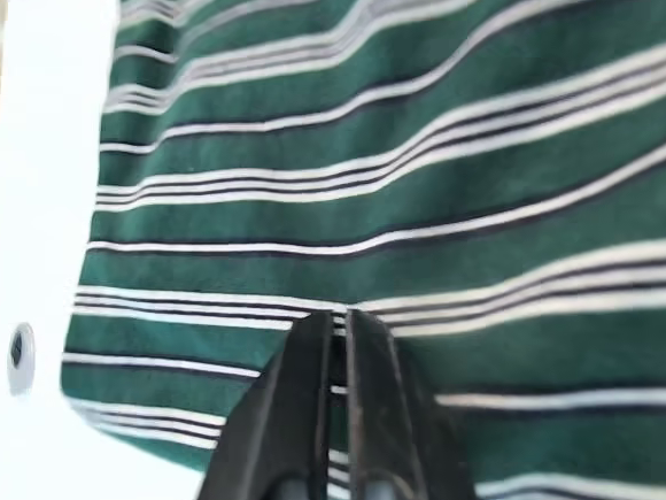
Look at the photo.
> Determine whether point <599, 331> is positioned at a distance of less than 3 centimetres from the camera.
No
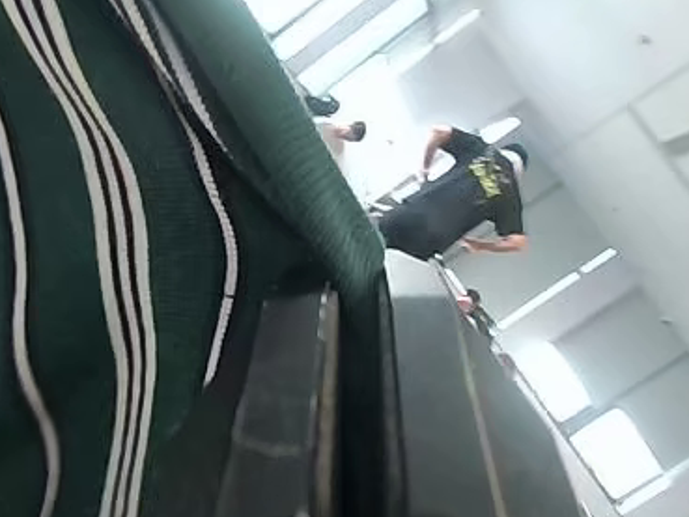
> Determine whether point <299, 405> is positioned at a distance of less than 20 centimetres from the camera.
Yes
